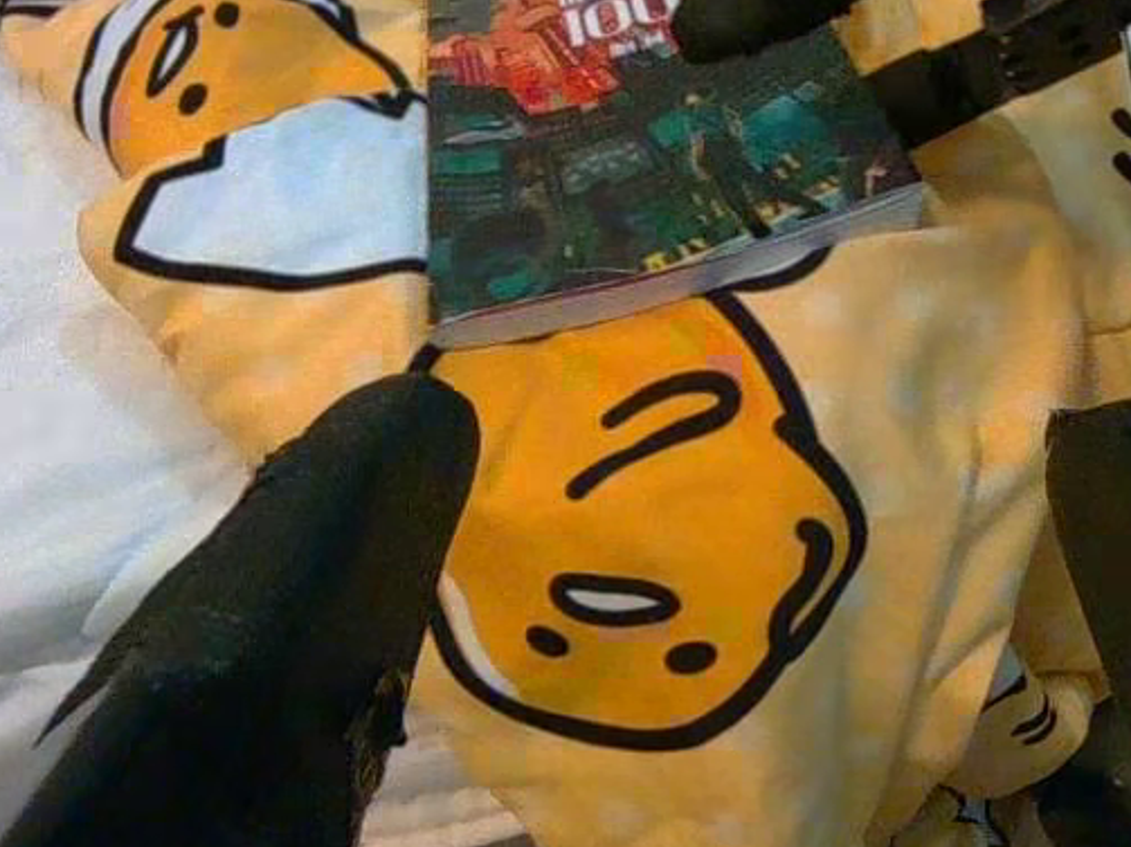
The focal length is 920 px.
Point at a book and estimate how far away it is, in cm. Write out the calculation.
Location: (612, 180)
Opposite edges: (430, 173), (845, 52)
Size in the image = √((845 - 430)² + (173 - 52)²) = 432 px
Actual size ≈ 13.8 cm
Distance from the camera = focal length × actual size / size in the image = 920 × 13.8 / 432 = 29.4 cm
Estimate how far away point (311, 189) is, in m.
0.275
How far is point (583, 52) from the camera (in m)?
0.320
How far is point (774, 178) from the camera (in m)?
0.269
